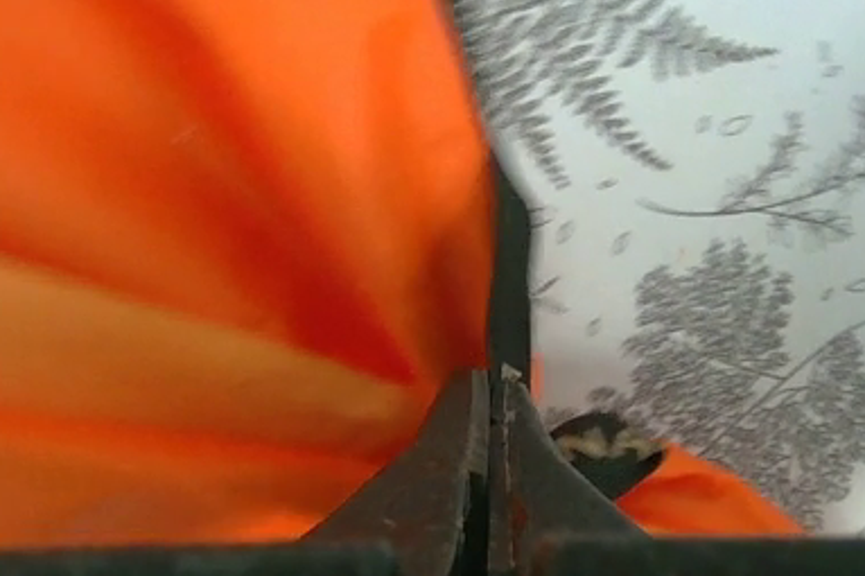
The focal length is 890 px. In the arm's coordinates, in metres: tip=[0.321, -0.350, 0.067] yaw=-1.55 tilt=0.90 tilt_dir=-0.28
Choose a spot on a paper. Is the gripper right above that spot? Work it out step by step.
Paper: pixel (109, 77)
Spot straight below the gripper: (408, 359)
Error right in the picture ≈ -0.060 m
Error up in the picture ≈ 0.051 m
Picture right, in the arm's axes = (cos(yaw), sin(yaw)) = (cos(-1.55), sin(-1.55)) = (0.021, -1.000)
Picture up, in the arm's axes = (-sin(yaw), cos(yaw)) = (1.000, 0.021)
Move = error right × picture right + error up × picture up = -0.060 × (0.021, -1.000) + 0.051 × (1.000, 0.021) = (0.050, 0.061) m
Target = tip + move = (0.321, -0.350) + (0.050, 0.061) = (0.371, -0.289) m
Length of the move = √(0.050² + 0.061²) = 0.079 m
Lined up (within 0.02 m)? 0.079 ≥ 0.02, so no
